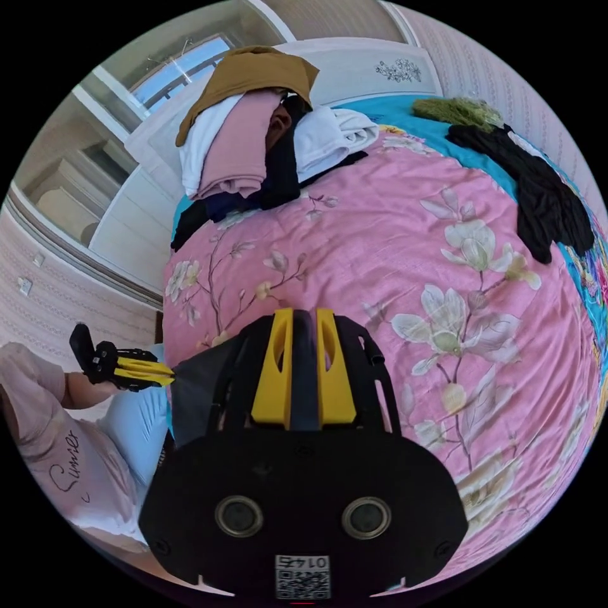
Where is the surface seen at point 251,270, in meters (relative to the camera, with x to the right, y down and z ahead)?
(-0.084, -0.062, 0.262)

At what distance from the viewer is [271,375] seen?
2.91 inches

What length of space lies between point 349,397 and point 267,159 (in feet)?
1.090

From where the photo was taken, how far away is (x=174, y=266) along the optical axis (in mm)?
393

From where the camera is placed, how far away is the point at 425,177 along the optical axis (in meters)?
0.206

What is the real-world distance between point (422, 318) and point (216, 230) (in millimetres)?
424

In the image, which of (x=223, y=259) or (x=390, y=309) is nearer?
(x=390, y=309)

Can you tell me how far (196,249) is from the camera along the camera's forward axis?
0.361 meters

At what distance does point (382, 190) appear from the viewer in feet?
0.751

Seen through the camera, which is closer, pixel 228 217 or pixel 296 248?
pixel 296 248

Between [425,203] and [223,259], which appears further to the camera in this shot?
[223,259]

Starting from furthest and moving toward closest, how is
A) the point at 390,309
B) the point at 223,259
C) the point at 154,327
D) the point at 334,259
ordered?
1. the point at 154,327
2. the point at 223,259
3. the point at 334,259
4. the point at 390,309

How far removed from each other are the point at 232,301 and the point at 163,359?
29.1cm

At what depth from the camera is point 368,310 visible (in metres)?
0.188

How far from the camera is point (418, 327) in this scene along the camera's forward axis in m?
0.164

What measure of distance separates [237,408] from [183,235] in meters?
0.594

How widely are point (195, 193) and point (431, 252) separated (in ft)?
1.205

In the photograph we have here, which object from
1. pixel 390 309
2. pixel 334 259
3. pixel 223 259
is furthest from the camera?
pixel 223 259

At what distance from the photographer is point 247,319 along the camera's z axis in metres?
0.233

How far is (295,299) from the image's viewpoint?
219 millimetres

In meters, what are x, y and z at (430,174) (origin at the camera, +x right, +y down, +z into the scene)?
(0.215, -0.233, 0.205)

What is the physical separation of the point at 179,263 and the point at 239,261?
0.239 metres

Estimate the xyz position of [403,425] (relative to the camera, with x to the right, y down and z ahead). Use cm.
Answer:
(9.9, 11.5, 14.0)
